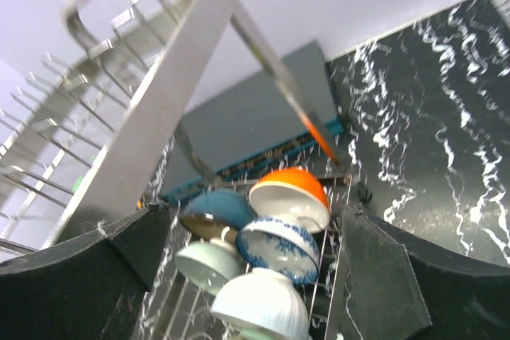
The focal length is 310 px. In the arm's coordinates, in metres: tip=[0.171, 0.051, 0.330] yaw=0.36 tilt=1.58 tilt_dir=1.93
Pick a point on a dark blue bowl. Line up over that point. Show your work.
Dark blue bowl: pixel (217, 212)
Where the gripper would land: (409, 337)
Error right in the image ≈ -0.190 m
Error up in the image ≈ 0.165 m
Image right, in the arm's axes = (cos(yaw), sin(yaw)) = (cos(0.36), sin(0.36)) = (0.936, 0.352)
Image up, in the arm's axes = (-sin(yaw), cos(yaw)) = (-0.352, 0.936)
Move = error right × image right + error up × image up = -0.190 × (0.936, 0.352) + 0.165 × (-0.352, 0.936) = (-0.236, 0.088) m
Target = tip + move = (0.171, 0.051) + (-0.236, 0.088) = (-0.065, 0.139) m
Length of the move = √((-0.236)² + 0.088²) = 0.252 m
Lined up before the move (within 0.02 m)? 0.252 ≥ 0.02, so no
